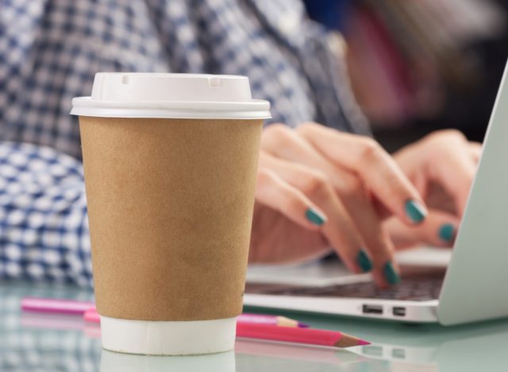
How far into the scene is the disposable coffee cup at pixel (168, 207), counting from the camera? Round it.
53 cm
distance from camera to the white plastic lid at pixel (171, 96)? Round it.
53 cm
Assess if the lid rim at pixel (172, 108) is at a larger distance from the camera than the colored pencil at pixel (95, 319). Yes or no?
no
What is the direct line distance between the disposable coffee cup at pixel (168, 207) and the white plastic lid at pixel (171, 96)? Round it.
5 cm
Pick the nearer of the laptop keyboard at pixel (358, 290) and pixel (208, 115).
pixel (208, 115)
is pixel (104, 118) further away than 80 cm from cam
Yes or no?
no
